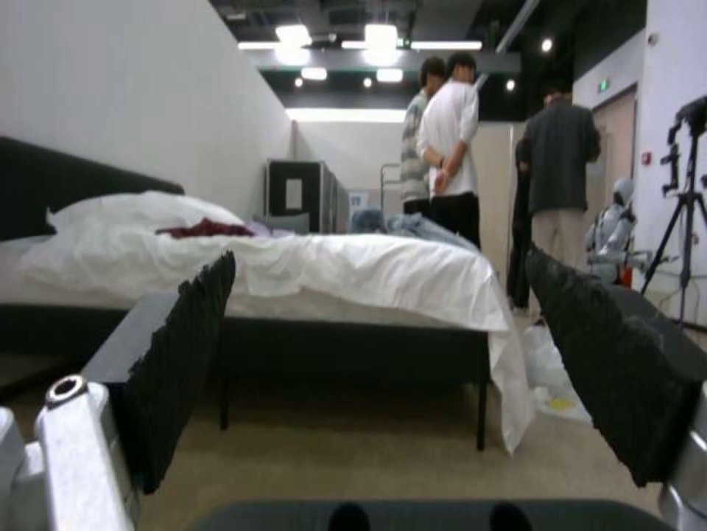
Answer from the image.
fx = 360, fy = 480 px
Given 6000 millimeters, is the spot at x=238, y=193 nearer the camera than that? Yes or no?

yes

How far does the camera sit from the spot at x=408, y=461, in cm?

Maybe 121.0 centimeters.

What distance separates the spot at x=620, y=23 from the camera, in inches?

Around 235.9 inches.

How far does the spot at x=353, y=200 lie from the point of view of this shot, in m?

Looks like 5.297 meters.

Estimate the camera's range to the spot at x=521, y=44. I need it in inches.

It's 302.3 inches away.

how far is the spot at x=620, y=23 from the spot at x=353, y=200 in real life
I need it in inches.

The distance is about 198.9 inches.

